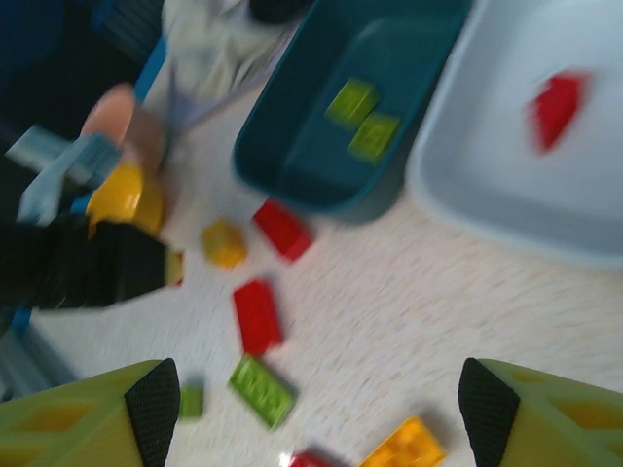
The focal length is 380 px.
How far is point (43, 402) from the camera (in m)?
0.069
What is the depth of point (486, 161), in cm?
30.4
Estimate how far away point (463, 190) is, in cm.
30.6
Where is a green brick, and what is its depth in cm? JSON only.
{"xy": [269, 398], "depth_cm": 32.4}
